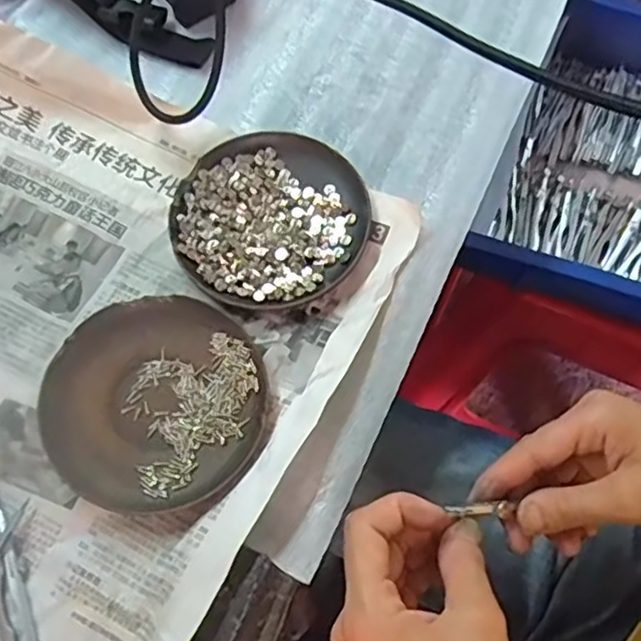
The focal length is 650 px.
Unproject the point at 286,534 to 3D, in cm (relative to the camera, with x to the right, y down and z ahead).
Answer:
(-1.8, 11.2, 33.8)

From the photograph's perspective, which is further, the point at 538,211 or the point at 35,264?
the point at 538,211

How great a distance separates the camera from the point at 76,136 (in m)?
0.42

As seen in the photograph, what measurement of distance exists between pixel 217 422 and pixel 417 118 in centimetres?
23.9

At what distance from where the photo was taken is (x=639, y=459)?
0.986 ft

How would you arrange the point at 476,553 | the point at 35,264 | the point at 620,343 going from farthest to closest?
1. the point at 620,343
2. the point at 35,264
3. the point at 476,553

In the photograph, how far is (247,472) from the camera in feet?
1.11

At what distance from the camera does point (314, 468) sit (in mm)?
347

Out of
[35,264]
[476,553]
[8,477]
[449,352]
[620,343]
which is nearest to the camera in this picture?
[476,553]

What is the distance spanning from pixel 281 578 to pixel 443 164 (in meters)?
0.27

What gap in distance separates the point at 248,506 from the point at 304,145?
0.22 m

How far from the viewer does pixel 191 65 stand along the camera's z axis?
17.59 inches

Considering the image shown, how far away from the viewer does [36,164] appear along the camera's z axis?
41.1cm

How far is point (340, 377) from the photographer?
354 millimetres

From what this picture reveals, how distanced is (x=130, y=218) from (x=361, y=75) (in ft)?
0.60

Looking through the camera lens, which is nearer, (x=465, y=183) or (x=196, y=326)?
(x=196, y=326)

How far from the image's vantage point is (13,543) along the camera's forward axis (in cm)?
33.2

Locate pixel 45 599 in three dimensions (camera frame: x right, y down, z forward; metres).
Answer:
(-0.138, 0.140, 0.325)

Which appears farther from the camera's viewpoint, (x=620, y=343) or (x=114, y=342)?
(x=620, y=343)

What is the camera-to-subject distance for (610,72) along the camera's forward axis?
61.1cm

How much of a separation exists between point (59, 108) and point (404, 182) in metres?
0.23

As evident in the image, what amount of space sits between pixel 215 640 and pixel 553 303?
39.5cm

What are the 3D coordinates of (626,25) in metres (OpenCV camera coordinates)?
(0.274, -0.264, 0.581)
